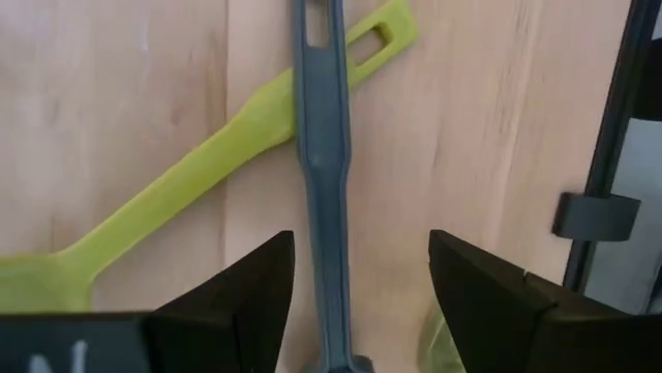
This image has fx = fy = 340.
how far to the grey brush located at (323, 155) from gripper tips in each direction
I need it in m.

I'd say 0.014 meters left, 0.024 meters up and 0.027 meters forward.

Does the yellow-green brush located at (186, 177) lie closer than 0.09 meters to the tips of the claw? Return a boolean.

True

